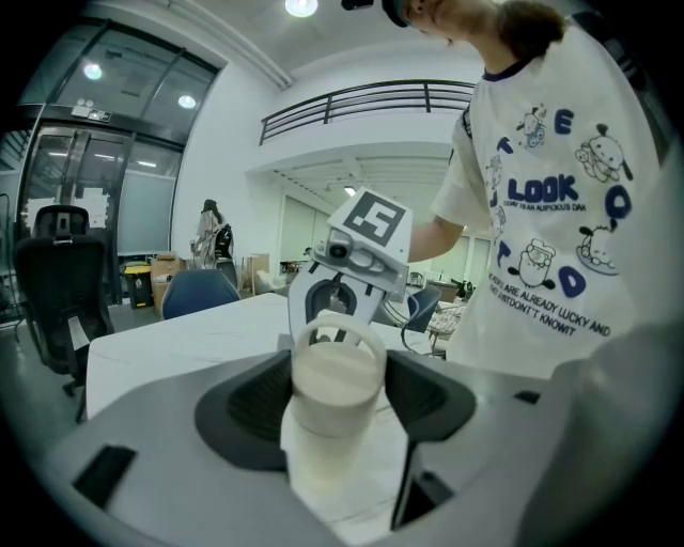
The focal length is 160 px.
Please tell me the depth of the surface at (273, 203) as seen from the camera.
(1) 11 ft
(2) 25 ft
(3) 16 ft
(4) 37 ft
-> 1
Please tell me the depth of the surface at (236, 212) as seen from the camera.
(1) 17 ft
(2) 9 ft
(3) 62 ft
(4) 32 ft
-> 2
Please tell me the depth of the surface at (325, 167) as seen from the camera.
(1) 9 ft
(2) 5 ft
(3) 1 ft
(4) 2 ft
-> 1
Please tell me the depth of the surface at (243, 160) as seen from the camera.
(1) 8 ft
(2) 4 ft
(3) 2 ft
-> 1
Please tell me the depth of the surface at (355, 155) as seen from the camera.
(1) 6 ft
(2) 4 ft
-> 1
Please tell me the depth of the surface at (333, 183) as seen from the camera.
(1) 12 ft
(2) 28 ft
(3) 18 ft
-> 1
